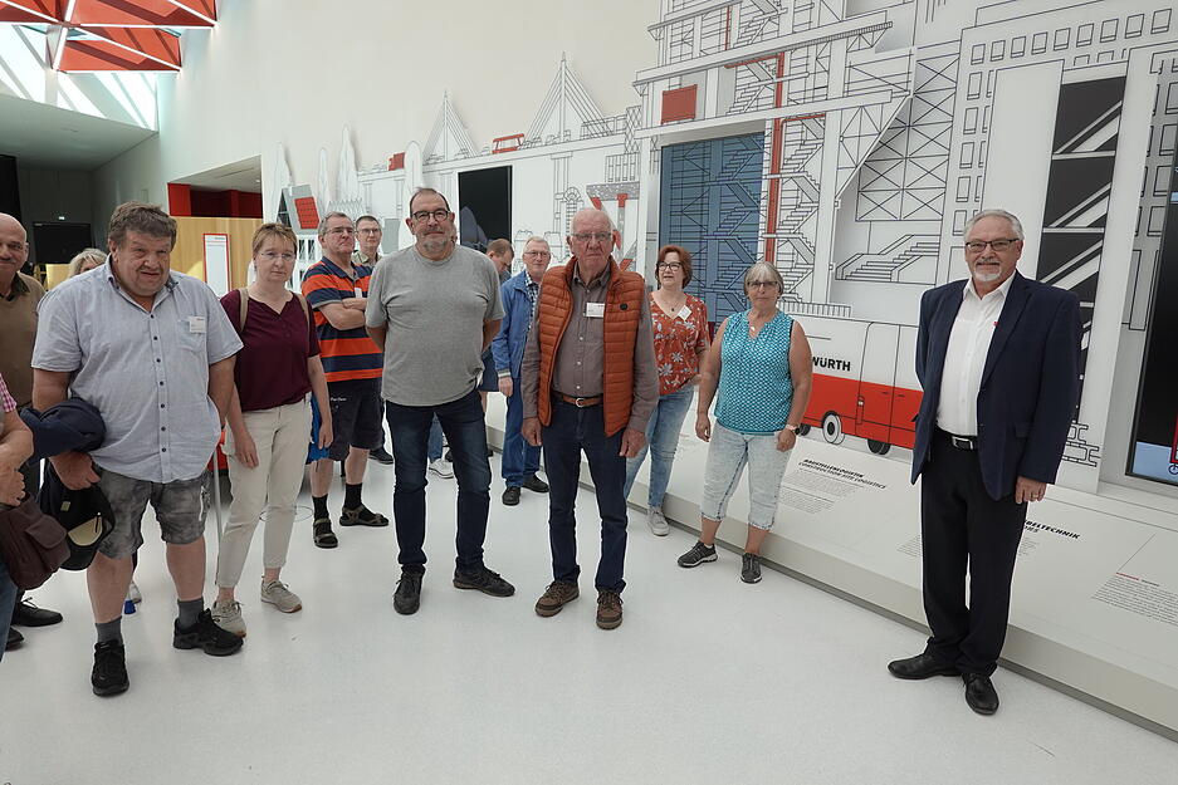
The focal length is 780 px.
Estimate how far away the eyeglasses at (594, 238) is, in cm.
318.9
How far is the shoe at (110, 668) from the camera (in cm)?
295.8
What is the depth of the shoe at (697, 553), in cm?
415.5
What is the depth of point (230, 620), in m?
3.247
